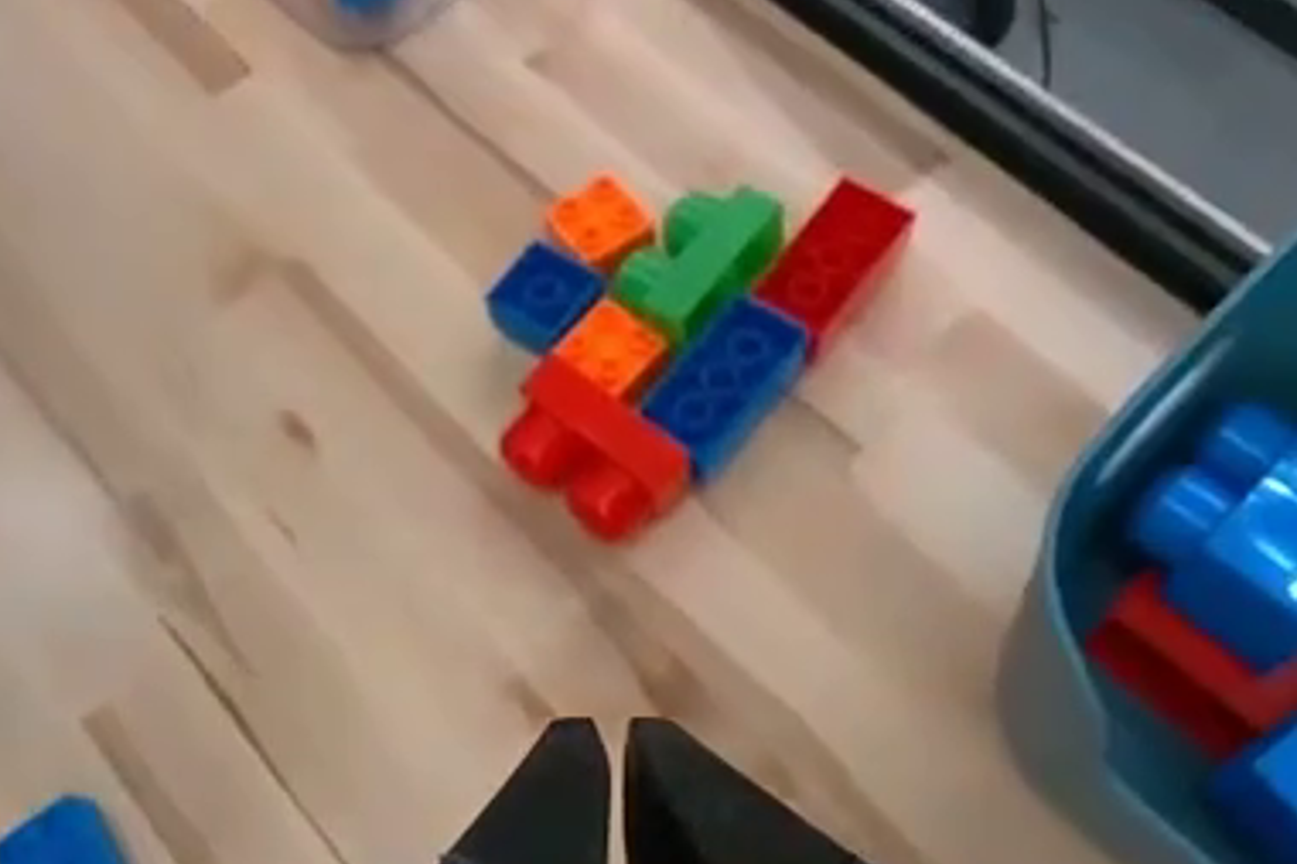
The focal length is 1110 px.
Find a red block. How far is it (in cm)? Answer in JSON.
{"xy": [824, 274], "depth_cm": 40.3}
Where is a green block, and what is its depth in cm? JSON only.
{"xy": [680, 281], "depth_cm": 39.5}
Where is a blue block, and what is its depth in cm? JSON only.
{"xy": [59, 855], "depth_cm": 35.9}
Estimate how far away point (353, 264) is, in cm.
45.5
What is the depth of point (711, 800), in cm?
8.5
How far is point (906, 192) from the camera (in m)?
0.434
